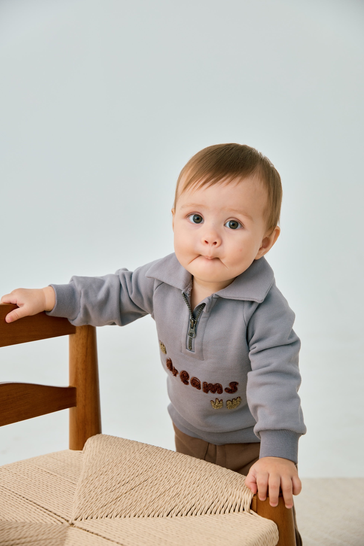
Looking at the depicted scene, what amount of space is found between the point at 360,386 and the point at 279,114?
99 centimetres

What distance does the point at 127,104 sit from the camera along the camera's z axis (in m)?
1.81

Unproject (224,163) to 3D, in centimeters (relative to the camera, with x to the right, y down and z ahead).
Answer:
(5, -14, 66)

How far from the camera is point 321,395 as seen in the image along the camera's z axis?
1.68 m

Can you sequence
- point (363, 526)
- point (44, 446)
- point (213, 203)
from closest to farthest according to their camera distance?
point (213, 203), point (363, 526), point (44, 446)

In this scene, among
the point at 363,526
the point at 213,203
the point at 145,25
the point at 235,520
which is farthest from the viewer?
the point at 145,25

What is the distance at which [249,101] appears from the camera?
180 centimetres

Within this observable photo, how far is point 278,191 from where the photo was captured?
71 centimetres

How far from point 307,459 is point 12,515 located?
1.05 metres

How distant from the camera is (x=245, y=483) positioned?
59 centimetres

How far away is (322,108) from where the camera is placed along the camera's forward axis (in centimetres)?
183

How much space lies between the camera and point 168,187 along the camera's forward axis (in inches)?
69.3

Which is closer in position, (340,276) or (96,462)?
(96,462)

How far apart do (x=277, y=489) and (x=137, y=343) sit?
132 cm

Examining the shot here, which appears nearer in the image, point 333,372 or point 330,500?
point 330,500

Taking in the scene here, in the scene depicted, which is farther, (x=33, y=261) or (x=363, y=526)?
(x=33, y=261)

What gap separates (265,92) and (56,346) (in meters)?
1.19

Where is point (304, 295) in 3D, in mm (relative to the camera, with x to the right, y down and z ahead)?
(446, 81, 1846)

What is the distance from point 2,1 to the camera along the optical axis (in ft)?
6.09

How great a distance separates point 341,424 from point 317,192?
811 mm

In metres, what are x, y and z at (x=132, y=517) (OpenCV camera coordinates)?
(-0.05, 0.27, 0.55)

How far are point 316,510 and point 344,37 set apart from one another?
1581 mm

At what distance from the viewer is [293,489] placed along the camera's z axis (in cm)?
56
